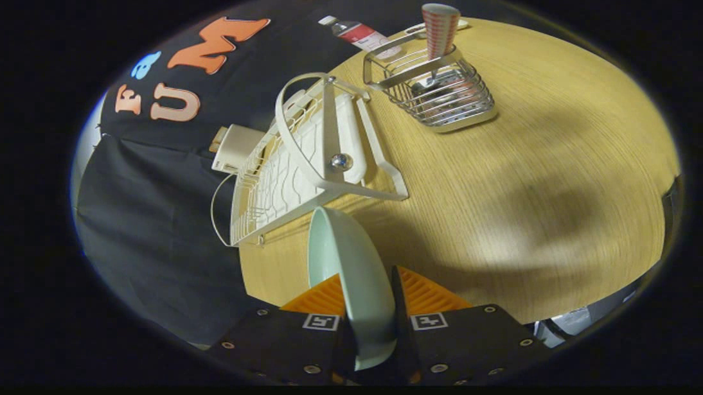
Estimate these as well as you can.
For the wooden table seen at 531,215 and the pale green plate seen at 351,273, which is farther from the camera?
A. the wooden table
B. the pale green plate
A. the wooden table
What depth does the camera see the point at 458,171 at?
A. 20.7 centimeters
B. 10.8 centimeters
A. 20.7 centimeters
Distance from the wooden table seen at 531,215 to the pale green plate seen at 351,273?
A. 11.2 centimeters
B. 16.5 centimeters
B. 16.5 centimeters
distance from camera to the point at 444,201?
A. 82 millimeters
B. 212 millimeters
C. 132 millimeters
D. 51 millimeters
B. 212 millimeters
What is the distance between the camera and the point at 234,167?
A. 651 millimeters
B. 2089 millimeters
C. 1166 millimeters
A. 651 millimeters
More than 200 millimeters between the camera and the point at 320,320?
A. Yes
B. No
B. No
